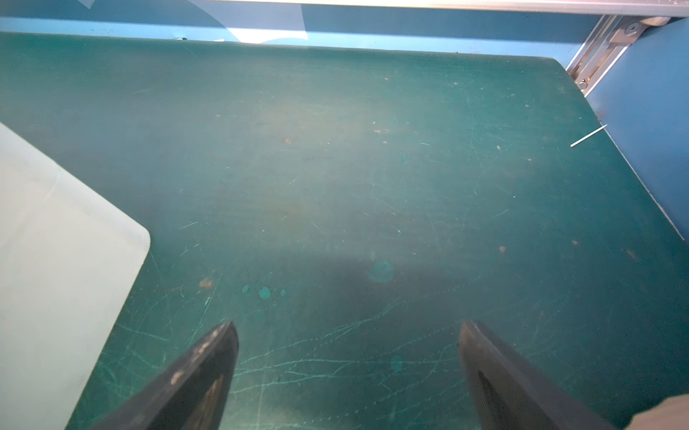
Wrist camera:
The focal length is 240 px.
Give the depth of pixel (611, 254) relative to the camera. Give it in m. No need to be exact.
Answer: approximately 0.19 m
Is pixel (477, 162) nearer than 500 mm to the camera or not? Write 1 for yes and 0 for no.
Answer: 1
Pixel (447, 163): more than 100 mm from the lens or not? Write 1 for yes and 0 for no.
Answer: 1
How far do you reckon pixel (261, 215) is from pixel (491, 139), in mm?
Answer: approximately 249 mm
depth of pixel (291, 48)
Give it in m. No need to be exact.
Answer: approximately 0.37 m
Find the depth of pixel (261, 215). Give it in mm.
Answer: approximately 210 mm
